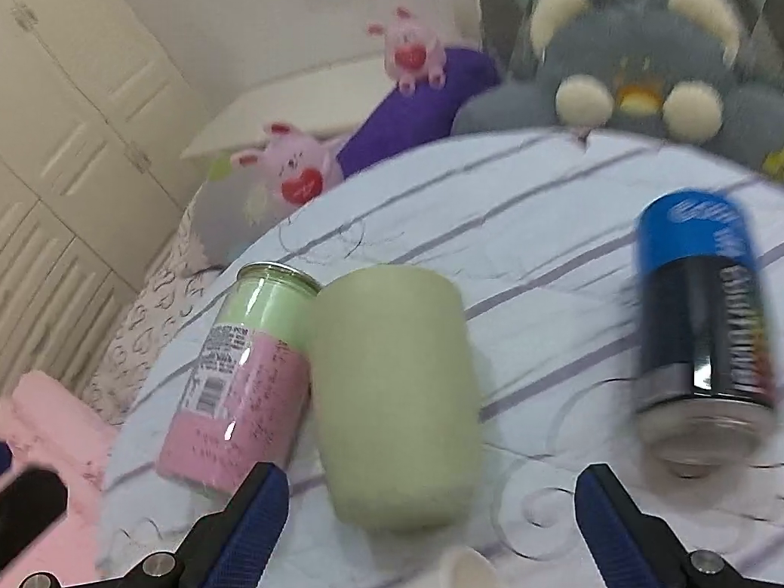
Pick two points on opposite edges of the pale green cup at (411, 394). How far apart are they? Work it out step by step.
Real span ≈ 7.3 cm
Opposite edges: (313, 409), (477, 385)
Span in the image = √((477 - 313)² + (409 - 385)²) = 166 px
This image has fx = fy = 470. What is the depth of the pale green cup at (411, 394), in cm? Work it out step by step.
Depth = focal length · real span / span in the image = 470 · 7.3 / 166 = 20.7 cm
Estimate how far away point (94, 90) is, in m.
1.232
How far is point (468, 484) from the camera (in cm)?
18.5
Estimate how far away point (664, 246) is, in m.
0.180
